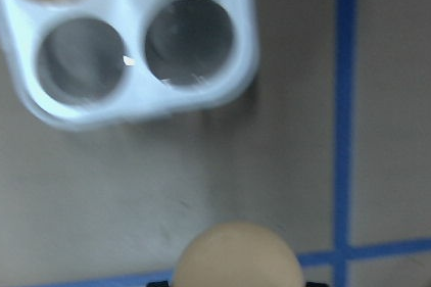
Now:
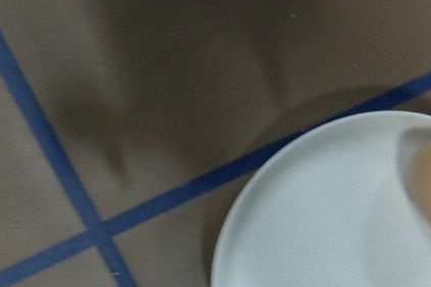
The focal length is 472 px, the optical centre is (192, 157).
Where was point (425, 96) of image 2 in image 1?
out of view
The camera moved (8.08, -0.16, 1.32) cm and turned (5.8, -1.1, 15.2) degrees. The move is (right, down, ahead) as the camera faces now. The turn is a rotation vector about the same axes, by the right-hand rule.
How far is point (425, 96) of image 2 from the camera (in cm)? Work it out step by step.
In image 1: out of view, so can't triangulate
Depth ≈ 25.6 cm
